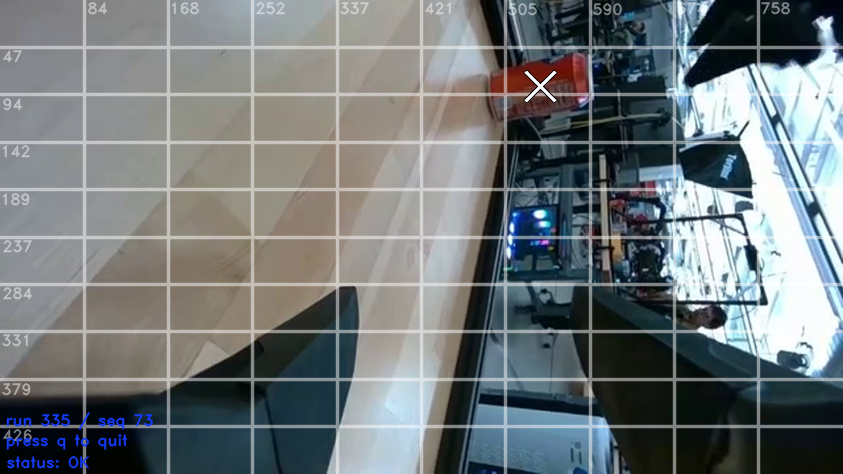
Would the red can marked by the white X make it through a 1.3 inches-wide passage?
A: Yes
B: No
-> B: No
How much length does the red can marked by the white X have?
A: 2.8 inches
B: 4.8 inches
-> B: 4.8 inches
